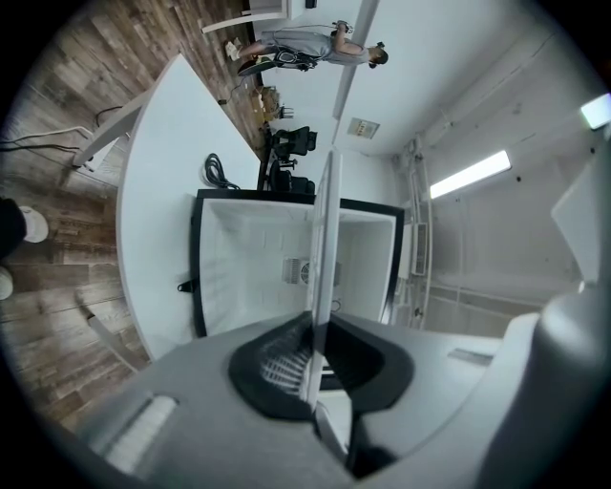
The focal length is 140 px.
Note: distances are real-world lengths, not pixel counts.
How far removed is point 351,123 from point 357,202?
2.946 metres

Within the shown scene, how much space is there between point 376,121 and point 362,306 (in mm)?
3082

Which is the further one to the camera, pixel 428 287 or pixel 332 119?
pixel 332 119

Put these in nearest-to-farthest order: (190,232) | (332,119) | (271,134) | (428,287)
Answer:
(190,232) < (428,287) < (332,119) < (271,134)

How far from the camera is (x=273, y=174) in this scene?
6.733 ft

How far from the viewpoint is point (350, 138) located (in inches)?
102.44

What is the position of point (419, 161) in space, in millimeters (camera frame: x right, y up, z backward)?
(2100, 1545, -2143)

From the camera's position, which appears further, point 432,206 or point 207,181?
point 432,206

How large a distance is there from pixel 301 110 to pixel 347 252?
2.883 meters

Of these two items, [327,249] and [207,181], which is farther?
[207,181]

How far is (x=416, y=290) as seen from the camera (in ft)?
7.580

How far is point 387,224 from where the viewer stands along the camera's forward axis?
306 millimetres

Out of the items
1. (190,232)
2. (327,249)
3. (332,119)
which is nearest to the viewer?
(327,249)

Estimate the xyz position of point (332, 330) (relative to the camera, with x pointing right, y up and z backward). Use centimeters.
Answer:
(1.6, -6.3, -9.2)

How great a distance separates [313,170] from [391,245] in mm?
3021

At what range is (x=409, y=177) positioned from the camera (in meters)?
2.536

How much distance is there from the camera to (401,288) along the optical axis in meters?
2.352

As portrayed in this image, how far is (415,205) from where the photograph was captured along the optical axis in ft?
8.031

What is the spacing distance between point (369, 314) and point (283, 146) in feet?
9.873

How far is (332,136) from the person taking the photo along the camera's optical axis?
8.688 ft

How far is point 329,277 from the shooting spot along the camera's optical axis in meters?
0.095

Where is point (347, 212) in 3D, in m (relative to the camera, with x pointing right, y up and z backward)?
(0.077, 0.062, -0.289)

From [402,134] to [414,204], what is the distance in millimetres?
1445
